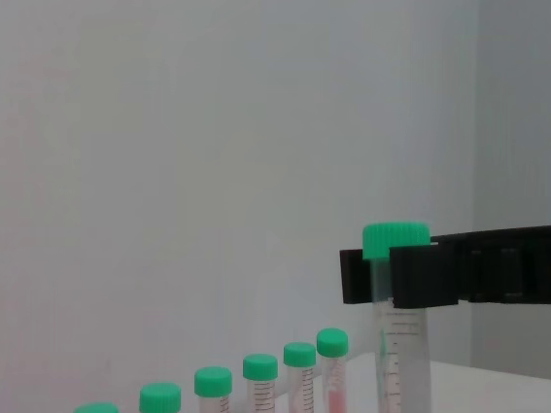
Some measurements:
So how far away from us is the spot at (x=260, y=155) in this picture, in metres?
approx. 0.626 m
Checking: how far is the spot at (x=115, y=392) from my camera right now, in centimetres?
approx. 48.4 cm
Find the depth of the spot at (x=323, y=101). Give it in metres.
approx. 0.712 m
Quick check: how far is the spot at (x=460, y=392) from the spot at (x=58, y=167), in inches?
approx. 18.8 in
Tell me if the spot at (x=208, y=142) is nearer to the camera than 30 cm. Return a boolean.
false
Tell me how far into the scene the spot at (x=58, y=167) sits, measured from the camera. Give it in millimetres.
approx. 445 mm
